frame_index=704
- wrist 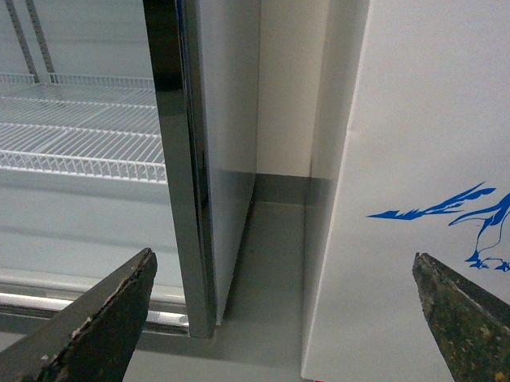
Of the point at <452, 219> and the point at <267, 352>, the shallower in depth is the point at <452, 219>.
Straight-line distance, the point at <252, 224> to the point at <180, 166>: 52.1 cm.
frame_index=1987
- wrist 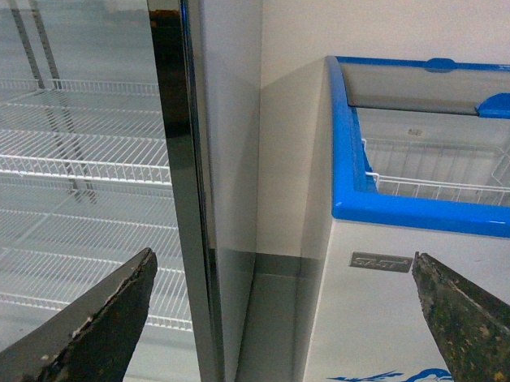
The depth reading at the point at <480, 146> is 77.3 cm.
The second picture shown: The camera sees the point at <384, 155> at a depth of 81.0 cm.
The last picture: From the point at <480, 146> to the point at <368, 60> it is 34.1 cm.
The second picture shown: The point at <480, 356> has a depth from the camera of 7.3 cm.
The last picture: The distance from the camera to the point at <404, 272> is 37.6 cm.
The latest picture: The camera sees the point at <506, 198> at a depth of 64.3 cm.
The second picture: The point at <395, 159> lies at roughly 81.5 cm from the camera.
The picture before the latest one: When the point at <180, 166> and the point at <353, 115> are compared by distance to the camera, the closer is the point at <353, 115>.
